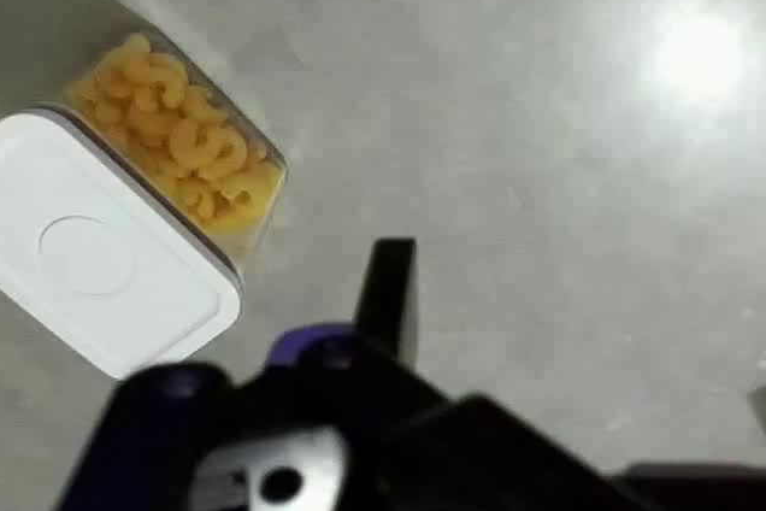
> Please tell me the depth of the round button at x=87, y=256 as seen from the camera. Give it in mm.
From the lens, the round button at x=87, y=256 is about 477 millimetres away.
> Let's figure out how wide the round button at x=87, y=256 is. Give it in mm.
The physical width of the round button at x=87, y=256 comes out to 50 millimetres.
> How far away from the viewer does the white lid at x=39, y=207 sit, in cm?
The camera sees the white lid at x=39, y=207 at a depth of 46.4 centimetres.
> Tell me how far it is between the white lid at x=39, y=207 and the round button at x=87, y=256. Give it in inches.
The Euclidean distance from the white lid at x=39, y=207 to the round button at x=87, y=256 measures 1.4 inches.
